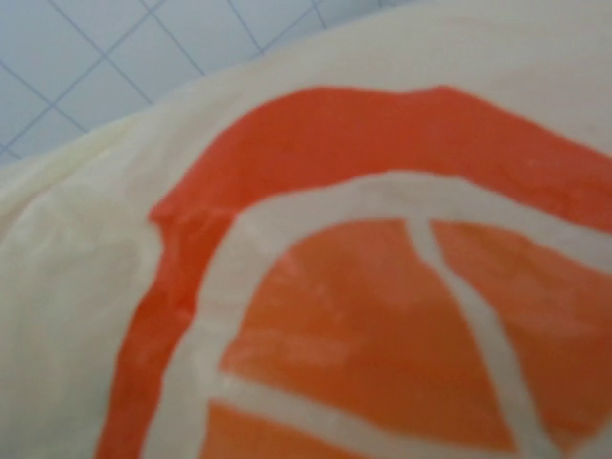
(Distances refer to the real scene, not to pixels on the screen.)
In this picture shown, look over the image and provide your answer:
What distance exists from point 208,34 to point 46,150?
0.209 meters

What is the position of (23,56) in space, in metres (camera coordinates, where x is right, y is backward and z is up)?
(-0.258, -0.334, 0.156)

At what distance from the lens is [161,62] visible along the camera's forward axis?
1.289 ft

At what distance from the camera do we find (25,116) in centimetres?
35.9

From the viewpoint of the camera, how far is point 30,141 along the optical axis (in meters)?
0.372

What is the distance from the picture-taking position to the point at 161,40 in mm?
381

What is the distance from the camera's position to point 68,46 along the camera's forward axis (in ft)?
1.134

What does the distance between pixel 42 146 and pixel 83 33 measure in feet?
0.399

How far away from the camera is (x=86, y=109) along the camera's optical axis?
382 mm

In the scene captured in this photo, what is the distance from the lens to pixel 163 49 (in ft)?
1.271

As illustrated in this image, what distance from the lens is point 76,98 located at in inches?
14.63

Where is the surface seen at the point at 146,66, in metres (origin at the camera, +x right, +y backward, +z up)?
(-0.170, -0.388, 0.171)

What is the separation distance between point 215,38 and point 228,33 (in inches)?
0.60

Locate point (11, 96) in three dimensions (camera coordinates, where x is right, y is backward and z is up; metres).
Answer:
(-0.277, -0.345, 0.125)

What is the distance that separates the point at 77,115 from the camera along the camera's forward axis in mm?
381
